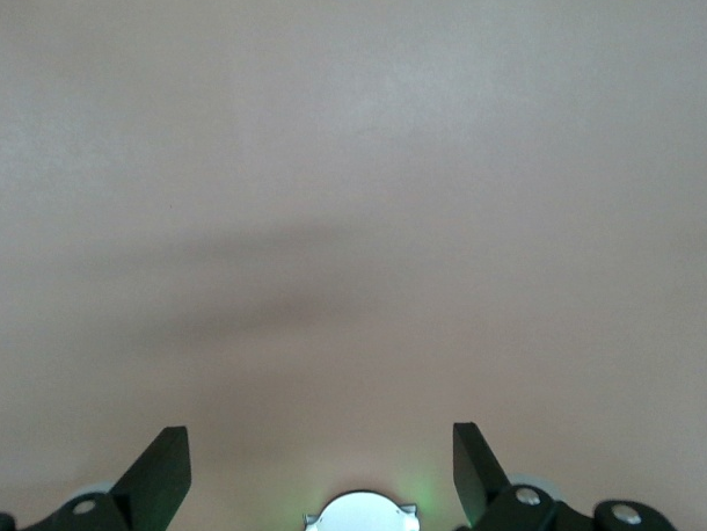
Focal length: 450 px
### Find the distance between the point at (x=7, y=439) and the camera. Use cm.
68.2 centimetres

### which of the point at (x=311, y=339) and the point at (x=463, y=51) does the camera see from farther away
The point at (x=311, y=339)

### depth from camera for the point at (x=234, y=114)
Use cm.
57.8 centimetres

### Tell me the distance from the camera to the point at (x=662, y=78). Use cm.
57.4 centimetres

### Estimate the camera's range to the point at (x=113, y=274). Use cm.
62.6 centimetres

### Is the point at (x=140, y=226) less than 100 centimetres away from where the picture was taken? (Y/N)
Y

### The point at (x=113, y=274) and the point at (x=463, y=51): distance, in cm?
55.6 centimetres

